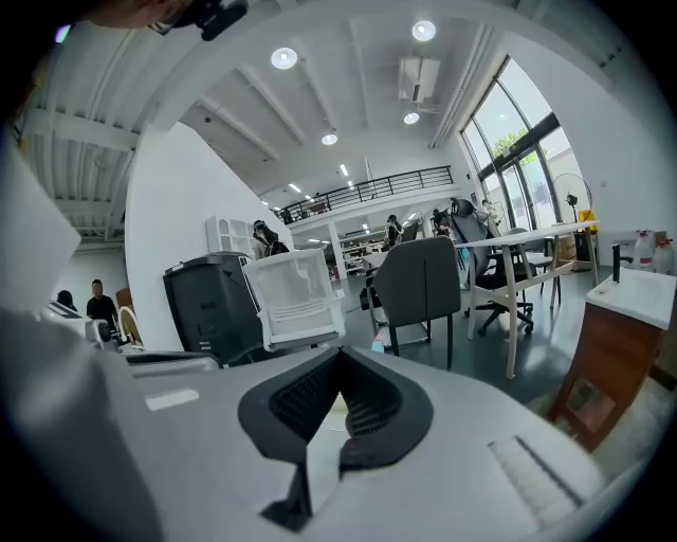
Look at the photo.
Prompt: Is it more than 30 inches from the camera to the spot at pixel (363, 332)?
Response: yep

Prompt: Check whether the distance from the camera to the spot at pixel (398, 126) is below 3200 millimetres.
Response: nope

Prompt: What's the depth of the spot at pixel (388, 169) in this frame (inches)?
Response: Maybe 193.8 inches.

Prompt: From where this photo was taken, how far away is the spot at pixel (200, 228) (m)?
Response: It's roughly 1.885 metres from the lens.

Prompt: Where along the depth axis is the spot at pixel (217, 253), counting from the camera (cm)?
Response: I'd estimate 98.4 centimetres.

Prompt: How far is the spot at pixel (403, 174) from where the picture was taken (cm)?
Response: The spot at pixel (403, 174) sits about 466.3 centimetres away.

